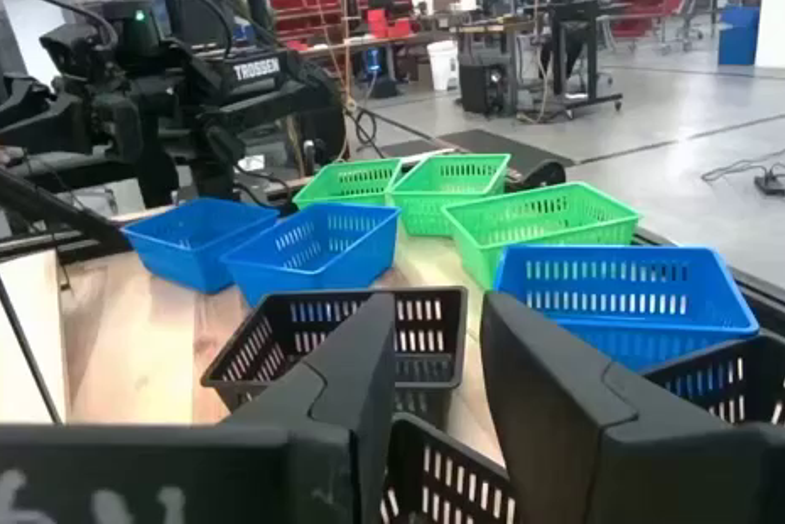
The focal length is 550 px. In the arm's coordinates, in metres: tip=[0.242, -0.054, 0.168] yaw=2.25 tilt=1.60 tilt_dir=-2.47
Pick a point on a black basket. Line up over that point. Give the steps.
Black basket: at (292, 320)
Spot straight below the gripper: below the image
Error right in the image: about -0.099 m
Error up in the image: about 0.264 m
Image right, in the arm's axes = (cos(yaw), sin(yaw)) = (cos(2.25), sin(2.25)) = (-0.628, 0.778)
Image up, in the arm's axes = (-sin(yaw), cos(yaw)) = (-0.778, -0.628)
Move = error right * image right + error up * image up = -0.099 * (-0.628, 0.778) + 0.264 * (-0.778, -0.628) = (-0.143, -0.243) m
New position = tip + move = (0.242, -0.054) + (-0.143, -0.243) = (0.099, -0.297) m
Length of the move = sqrt((-0.143)^2 + (-0.243)^2) = 0.282 m
Lined up before the move (within 0.02 m)? 0.282 >= 0.02, so no
